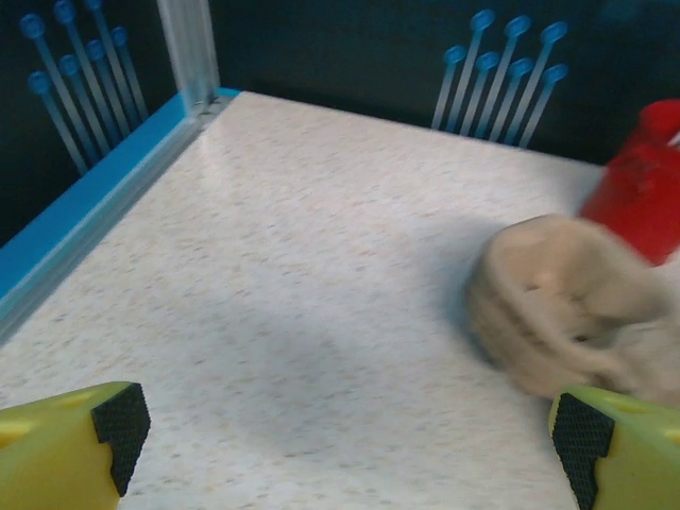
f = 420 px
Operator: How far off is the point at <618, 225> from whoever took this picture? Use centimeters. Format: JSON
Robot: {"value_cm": 36.7}
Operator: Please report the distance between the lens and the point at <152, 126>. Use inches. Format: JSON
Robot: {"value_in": 19.7}
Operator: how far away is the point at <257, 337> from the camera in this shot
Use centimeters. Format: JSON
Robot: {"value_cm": 30.4}
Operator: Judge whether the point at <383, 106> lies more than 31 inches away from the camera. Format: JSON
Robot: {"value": false}
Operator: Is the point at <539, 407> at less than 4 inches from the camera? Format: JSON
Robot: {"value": false}
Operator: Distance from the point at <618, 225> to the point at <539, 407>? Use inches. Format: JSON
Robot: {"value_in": 7.6}
